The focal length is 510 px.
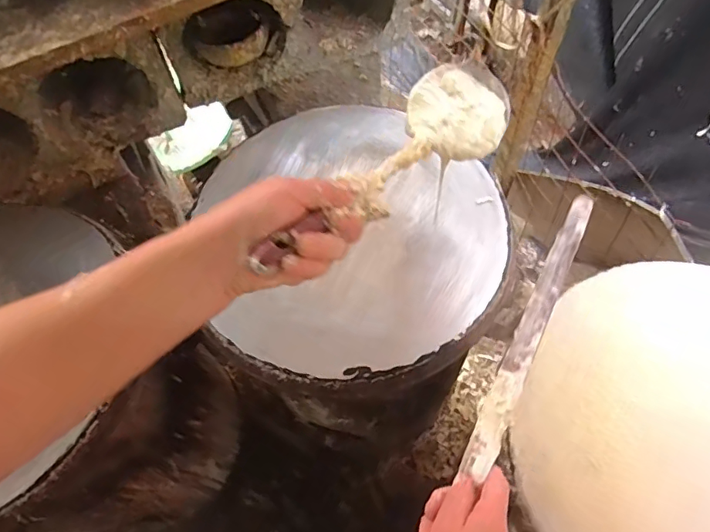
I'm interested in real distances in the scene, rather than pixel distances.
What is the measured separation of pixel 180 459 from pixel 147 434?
0.563 ft

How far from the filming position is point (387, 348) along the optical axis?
526mm

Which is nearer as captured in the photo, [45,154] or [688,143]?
[45,154]

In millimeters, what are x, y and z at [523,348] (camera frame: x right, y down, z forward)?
(158, 77, 475)

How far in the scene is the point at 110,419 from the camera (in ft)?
1.69

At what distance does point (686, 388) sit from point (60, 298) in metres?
0.53

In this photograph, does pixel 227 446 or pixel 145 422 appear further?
pixel 227 446

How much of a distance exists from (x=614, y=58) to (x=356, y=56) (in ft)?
2.60

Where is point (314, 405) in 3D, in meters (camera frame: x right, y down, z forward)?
(-0.054, 0.186, 0.674)

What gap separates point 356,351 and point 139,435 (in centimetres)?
28.1

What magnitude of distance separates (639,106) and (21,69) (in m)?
1.25

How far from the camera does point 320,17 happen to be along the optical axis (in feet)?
2.71

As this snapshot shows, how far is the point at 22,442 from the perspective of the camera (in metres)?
0.28

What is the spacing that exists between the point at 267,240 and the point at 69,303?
12.2 centimetres

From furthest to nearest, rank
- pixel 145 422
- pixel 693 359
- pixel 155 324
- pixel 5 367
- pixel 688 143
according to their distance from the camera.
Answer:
pixel 688 143
pixel 145 422
pixel 693 359
pixel 155 324
pixel 5 367

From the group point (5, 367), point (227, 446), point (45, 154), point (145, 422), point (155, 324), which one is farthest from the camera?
point (227, 446)

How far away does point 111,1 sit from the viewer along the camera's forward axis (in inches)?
22.85

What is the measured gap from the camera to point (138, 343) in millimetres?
312

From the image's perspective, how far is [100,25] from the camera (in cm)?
56.2

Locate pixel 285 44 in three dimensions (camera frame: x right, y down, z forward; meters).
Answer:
(-0.103, -0.331, 0.758)

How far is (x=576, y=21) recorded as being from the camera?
4.312ft

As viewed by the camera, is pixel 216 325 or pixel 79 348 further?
pixel 216 325

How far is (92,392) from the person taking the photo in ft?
1.00
